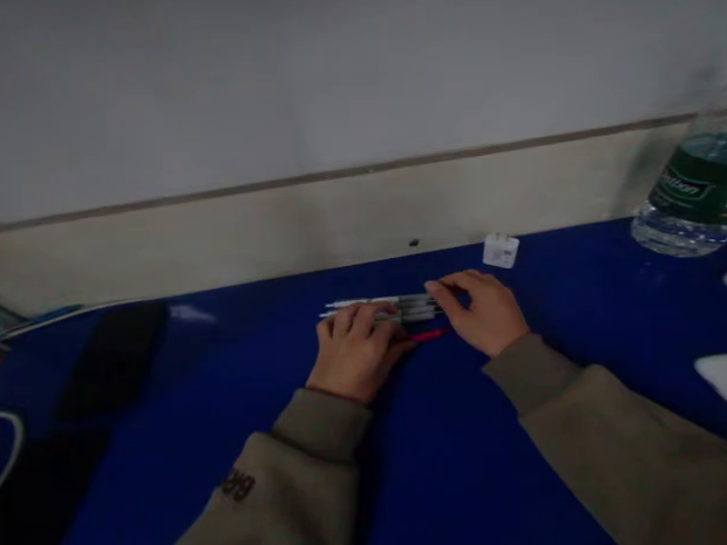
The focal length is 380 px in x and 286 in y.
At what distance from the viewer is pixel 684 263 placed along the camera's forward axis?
0.509 metres

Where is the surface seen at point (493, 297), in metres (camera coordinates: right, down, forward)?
(0.127, 0.031, 0.373)

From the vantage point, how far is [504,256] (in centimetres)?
48.4

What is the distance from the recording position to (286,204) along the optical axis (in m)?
0.464

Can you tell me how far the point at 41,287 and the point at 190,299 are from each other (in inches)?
7.43

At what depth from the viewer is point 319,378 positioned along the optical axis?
0.386 metres

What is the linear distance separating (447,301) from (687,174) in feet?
1.127

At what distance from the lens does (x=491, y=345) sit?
0.356 m

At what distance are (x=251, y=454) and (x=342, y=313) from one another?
16.3 centimetres

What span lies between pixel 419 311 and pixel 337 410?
0.163 m

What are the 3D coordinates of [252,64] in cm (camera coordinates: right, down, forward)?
(-10.9, -27.1, 34.5)

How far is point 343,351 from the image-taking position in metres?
0.385

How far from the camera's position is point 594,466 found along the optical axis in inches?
11.55

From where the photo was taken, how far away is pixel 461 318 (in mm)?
383

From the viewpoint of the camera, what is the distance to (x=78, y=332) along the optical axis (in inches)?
22.03

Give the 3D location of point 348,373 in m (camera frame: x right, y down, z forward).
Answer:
(-0.012, 0.117, 0.367)

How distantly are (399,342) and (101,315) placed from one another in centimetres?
43.1
